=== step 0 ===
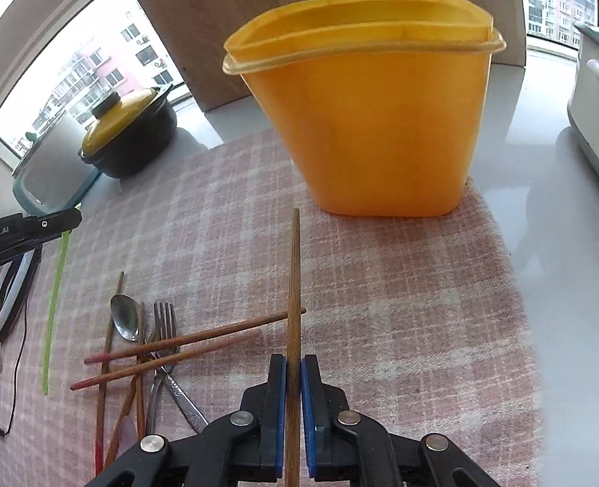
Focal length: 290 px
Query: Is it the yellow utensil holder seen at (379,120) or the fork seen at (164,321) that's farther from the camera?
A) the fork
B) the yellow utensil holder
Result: A
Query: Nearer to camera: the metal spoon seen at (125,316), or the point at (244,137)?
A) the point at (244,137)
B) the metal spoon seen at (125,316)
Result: B
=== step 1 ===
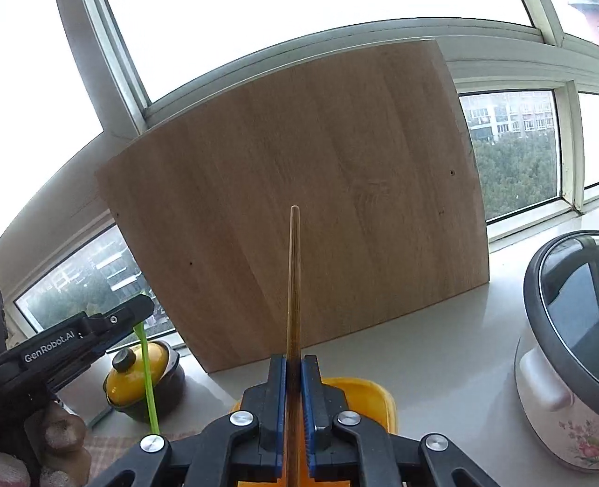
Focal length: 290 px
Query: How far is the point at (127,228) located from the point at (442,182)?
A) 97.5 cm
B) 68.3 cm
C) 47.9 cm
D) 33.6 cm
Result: C
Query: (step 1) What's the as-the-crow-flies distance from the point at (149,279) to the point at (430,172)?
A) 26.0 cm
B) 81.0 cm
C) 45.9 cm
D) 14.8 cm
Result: C
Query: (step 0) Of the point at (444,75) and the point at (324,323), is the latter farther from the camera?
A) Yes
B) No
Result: A
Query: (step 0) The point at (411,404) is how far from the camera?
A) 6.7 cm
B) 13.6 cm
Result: B
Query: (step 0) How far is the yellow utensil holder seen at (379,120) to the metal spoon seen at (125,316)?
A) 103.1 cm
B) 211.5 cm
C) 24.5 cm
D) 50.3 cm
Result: C
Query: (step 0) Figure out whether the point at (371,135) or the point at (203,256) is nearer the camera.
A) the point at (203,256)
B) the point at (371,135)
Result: B
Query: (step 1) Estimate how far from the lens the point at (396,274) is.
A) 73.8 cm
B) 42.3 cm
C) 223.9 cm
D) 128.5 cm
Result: B
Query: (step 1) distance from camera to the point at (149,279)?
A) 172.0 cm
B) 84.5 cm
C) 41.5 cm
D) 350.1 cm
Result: C
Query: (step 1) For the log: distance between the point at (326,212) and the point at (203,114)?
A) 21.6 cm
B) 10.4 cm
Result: A
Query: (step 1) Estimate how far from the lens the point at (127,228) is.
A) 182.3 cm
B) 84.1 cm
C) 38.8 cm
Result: C
